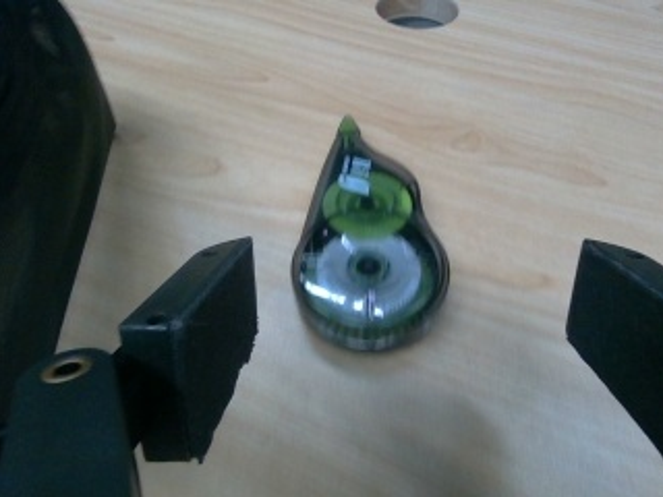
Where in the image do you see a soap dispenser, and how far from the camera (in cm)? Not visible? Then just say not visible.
not visible

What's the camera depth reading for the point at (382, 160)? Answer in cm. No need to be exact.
17 centimeters

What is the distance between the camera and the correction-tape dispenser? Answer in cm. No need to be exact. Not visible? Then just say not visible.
14 centimeters

